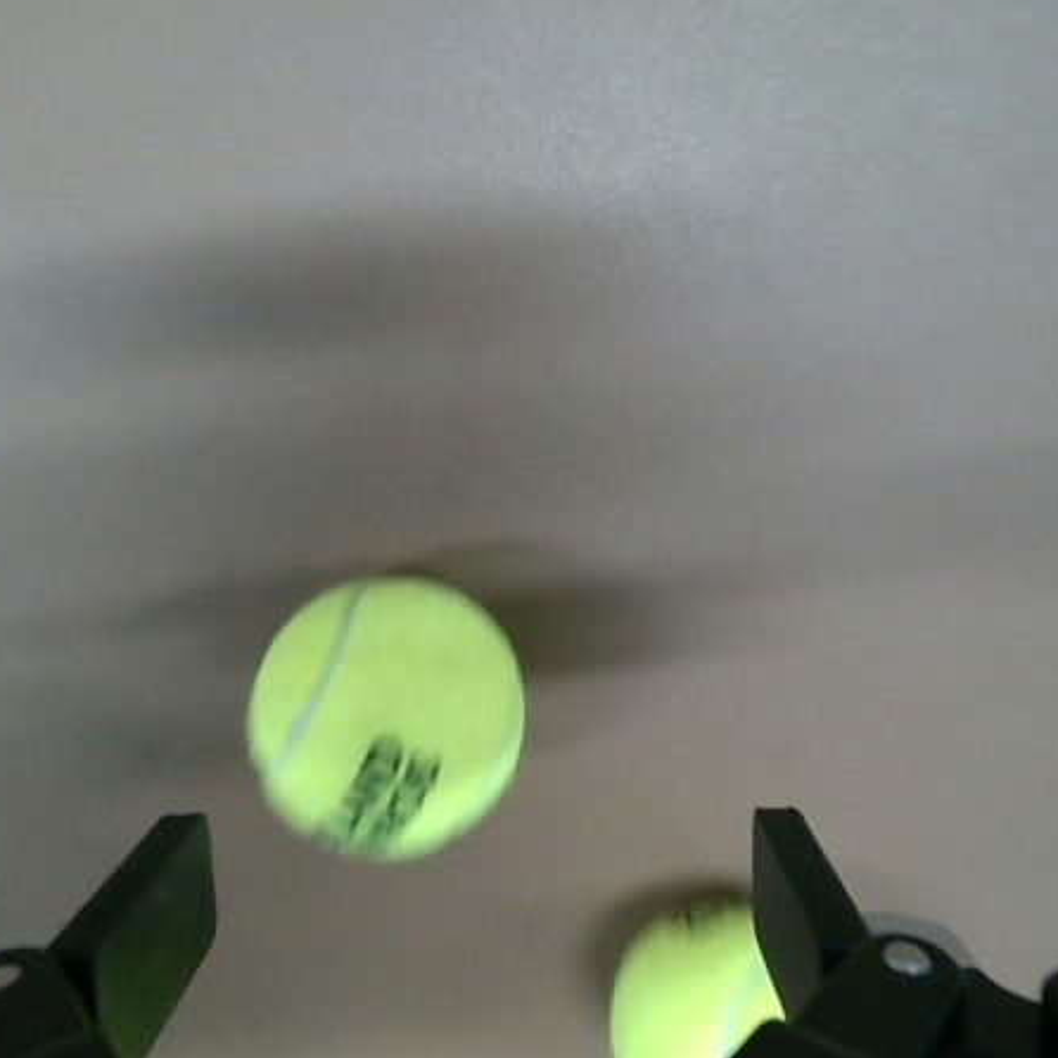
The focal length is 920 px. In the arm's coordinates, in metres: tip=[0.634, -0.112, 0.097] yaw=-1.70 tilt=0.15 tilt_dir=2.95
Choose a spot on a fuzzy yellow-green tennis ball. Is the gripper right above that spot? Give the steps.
Fuzzy yellow-green tennis ball: at (387, 689)
Where the gripper would land: (499, 669)
Offset right in the picture ≈ -0.024 m
Offset up in the picture ≈ 0.002 m
Picture right, in the arm's axes = (cos(yaw), sin(yaw)) = (cos(-1.70), sin(-1.70)) = (-0.129, -0.992)
Picture up, in the arm's axes = (-sin(yaw), cos(yaw)) = (0.992, -0.129)
Move = offset right · picture right + offset up · picture up = -0.024 · (-0.129, -0.992) + 0.002 · (0.992, -0.129) = (0.005, 0.024) m
Target = tip + move = (0.634, -0.112) + (0.005, 0.024) = (0.639, -0.088) m
Distance to move = √(0.005² + 0.024²) = 0.025 m
Lined up (within 0.02 m)? 0.025 ≥ 0.02, so no
